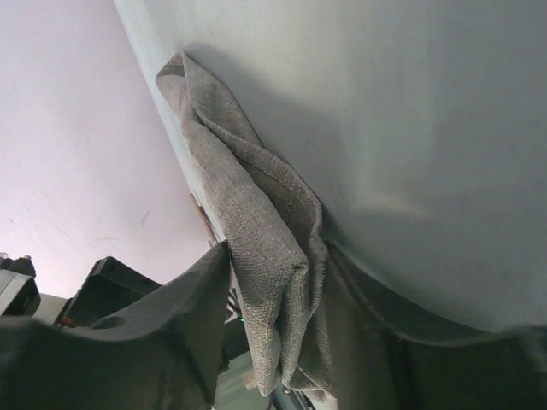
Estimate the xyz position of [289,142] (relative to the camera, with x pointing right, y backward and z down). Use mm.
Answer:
(6, -149, -25)

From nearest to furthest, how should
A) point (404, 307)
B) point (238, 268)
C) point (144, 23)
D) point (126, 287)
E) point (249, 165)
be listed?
point (404, 307), point (238, 268), point (249, 165), point (126, 287), point (144, 23)

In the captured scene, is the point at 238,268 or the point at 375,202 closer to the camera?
the point at 375,202

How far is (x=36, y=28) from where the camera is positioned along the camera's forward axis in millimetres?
672

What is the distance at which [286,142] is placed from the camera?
0.15 m

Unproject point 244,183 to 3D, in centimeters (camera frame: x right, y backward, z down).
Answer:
(-1.1, -14.7, -0.9)

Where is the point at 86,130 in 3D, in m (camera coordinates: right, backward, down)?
(-0.381, -0.754, -0.153)

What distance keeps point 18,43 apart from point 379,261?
80.2 cm

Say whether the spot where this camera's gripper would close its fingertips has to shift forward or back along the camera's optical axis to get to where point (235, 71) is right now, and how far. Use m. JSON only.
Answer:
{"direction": "forward", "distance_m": 0.027}

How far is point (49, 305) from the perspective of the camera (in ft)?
1.01

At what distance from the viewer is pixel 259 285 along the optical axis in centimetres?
12.5

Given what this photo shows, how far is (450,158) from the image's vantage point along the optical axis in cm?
7.5

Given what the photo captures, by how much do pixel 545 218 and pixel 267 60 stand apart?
10.8 centimetres

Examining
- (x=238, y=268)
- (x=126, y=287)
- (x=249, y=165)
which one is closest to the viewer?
(x=238, y=268)

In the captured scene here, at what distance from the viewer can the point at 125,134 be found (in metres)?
0.78

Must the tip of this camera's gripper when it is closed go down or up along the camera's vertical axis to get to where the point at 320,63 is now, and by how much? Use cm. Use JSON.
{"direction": "up", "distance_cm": 5.8}

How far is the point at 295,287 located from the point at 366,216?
0.03 metres

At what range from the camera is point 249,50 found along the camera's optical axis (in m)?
0.15

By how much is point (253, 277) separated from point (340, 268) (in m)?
0.03

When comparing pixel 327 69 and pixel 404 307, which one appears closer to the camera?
pixel 404 307

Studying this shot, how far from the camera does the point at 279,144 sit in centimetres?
16.1

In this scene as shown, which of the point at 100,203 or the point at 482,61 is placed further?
the point at 100,203

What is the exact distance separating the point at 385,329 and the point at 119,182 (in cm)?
82.8

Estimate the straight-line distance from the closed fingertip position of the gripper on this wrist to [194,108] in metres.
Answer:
0.09

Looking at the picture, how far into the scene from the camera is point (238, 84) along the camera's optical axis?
17.8 centimetres

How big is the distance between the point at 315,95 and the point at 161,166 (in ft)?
2.52

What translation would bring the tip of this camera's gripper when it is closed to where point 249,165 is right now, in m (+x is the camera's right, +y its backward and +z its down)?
(-0.012, -0.023, -0.035)
